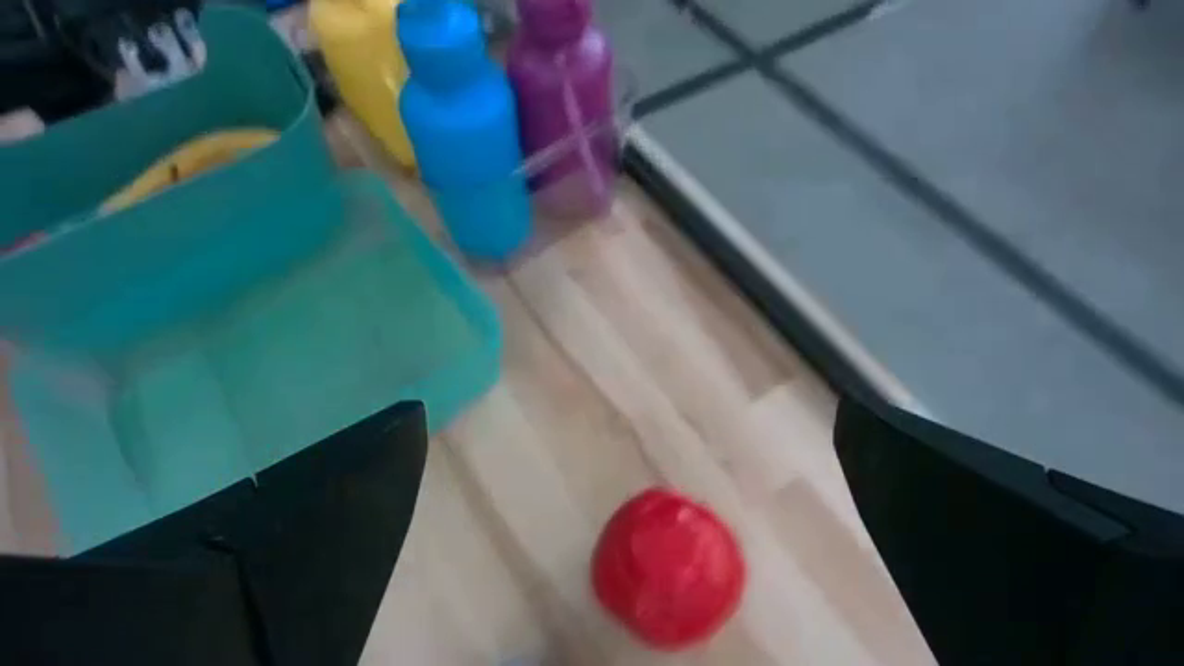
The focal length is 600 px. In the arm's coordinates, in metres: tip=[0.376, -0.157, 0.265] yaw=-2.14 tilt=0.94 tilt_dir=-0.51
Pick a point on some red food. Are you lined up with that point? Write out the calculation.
Red food: pixel (668, 561)
Going straight down, the gripper lands at: (641, 608)
Offset right in the picture: about 0.014 m
Offset up in the picture: about 0.019 m
Picture right, in the arm's axes = (cos(yaw), sin(yaw)) = (cos(-2.14), sin(-2.14)) = (-0.539, -0.842)
Picture up, in the arm's axes = (-sin(yaw), cos(yaw)) = (0.842, -0.539)
Move = offset right * picture right + offset up * picture up = 0.014 * (-0.539, -0.842) + 0.019 * (0.842, -0.539) = (0.008, -0.022) m
Goal = tip + move = (0.376, -0.157) + (0.008, -0.022) = (0.384, -0.179) m
Length of the move = sqrt(0.008^2 + (-0.022)^2) = 0.023 m
Lined up (within 0.02 m)? 0.023 >= 0.02, so no
